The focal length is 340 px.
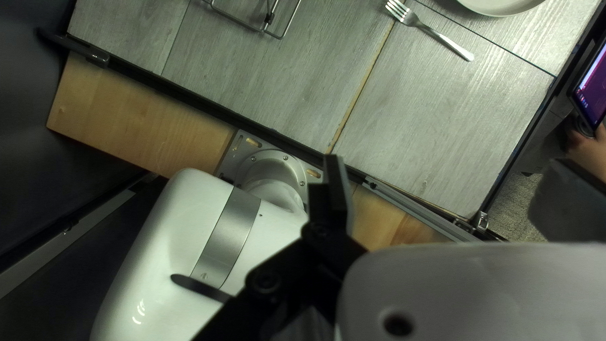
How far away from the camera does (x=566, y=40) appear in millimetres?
585

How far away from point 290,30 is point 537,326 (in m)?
0.564

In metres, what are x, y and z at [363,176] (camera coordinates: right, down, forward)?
(0.111, 0.010, 0.606)

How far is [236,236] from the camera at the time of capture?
1.035 feet

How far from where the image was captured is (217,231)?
0.313 m

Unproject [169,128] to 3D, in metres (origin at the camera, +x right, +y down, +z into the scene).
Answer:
(-0.227, -0.072, 0.586)

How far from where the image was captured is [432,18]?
1.857ft

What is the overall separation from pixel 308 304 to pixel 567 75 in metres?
0.711

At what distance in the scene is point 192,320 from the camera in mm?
301

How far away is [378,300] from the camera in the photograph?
2.73 inches

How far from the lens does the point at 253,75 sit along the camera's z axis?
0.573 meters

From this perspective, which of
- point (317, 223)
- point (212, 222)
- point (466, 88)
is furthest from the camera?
point (466, 88)

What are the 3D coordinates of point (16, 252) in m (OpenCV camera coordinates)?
(-0.456, 0.131, 0.544)

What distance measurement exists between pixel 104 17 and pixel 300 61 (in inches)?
12.57

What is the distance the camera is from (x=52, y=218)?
0.638 meters

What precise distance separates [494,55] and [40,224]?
0.852m

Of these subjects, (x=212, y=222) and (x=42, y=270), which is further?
(x=42, y=270)

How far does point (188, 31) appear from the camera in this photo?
0.552 m

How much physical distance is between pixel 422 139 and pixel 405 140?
32mm

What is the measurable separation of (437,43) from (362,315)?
1.982 feet

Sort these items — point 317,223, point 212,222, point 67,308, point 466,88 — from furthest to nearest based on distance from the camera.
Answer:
point 466,88 > point 67,308 > point 212,222 > point 317,223

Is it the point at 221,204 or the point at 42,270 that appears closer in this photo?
the point at 221,204

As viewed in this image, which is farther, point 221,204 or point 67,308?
point 67,308
